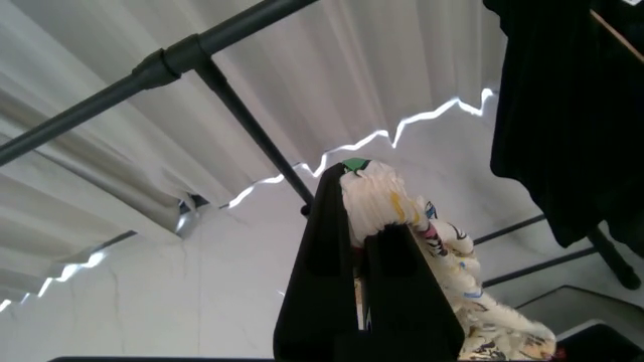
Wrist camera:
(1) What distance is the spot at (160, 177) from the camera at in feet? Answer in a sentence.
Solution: That's 5.0 ft.
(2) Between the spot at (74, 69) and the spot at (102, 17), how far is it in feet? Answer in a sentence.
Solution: It comes to 0.7 ft.
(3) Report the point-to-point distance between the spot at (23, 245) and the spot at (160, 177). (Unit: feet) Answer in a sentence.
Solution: My estimate is 2.8 ft.
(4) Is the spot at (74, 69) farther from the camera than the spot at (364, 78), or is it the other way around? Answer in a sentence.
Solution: The spot at (364, 78) is farther.
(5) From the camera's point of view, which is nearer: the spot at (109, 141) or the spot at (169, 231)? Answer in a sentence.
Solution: That would be the spot at (109, 141).
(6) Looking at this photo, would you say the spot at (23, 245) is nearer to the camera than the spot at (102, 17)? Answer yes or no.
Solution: no
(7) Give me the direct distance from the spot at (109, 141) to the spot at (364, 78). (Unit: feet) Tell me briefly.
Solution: Estimated: 3.4 ft.
